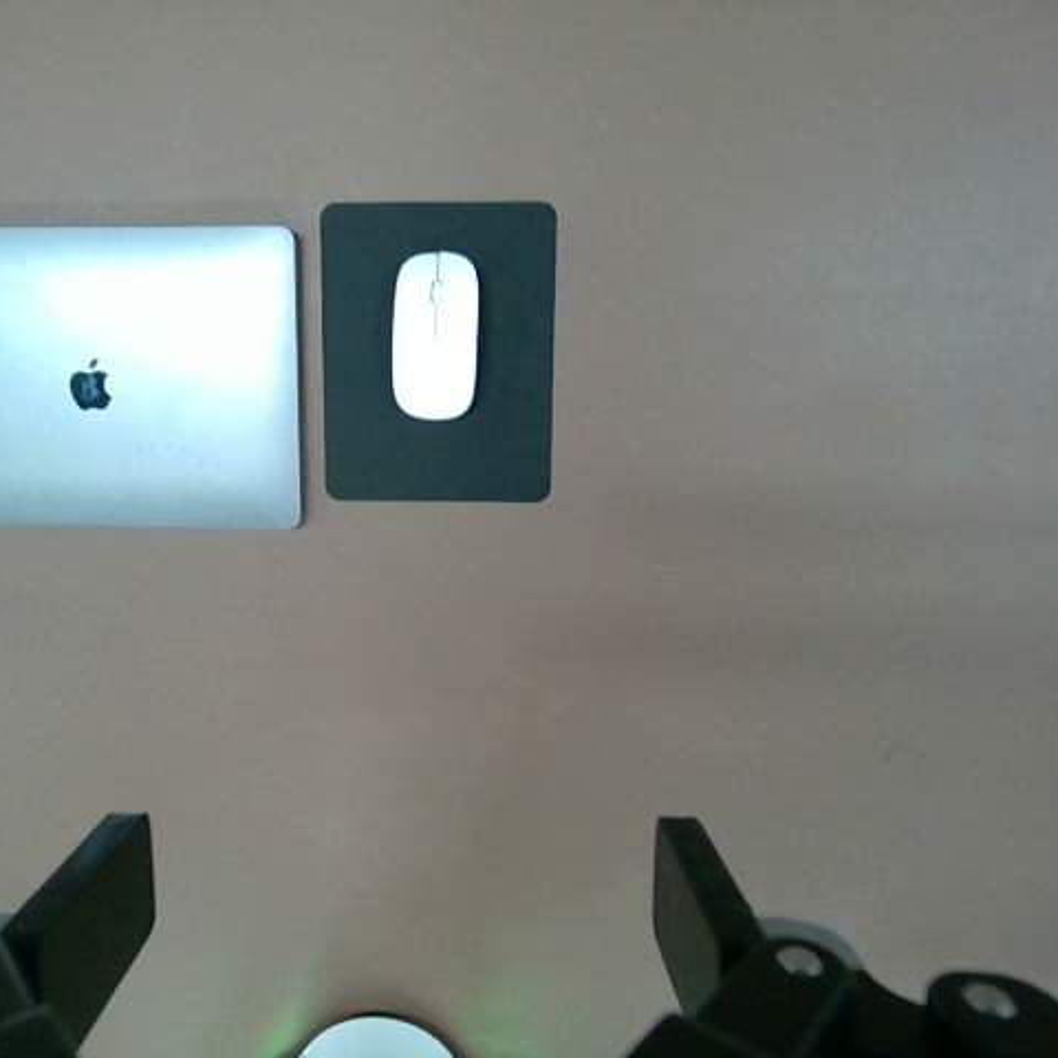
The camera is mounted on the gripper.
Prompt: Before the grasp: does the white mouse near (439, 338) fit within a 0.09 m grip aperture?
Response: yes

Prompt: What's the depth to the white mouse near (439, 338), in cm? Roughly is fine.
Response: around 59 cm

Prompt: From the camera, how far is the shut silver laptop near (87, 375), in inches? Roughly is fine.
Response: around 24 in

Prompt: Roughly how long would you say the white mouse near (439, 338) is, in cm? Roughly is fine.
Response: around 11 cm

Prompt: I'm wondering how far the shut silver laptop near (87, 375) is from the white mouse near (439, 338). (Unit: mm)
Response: around 255 mm

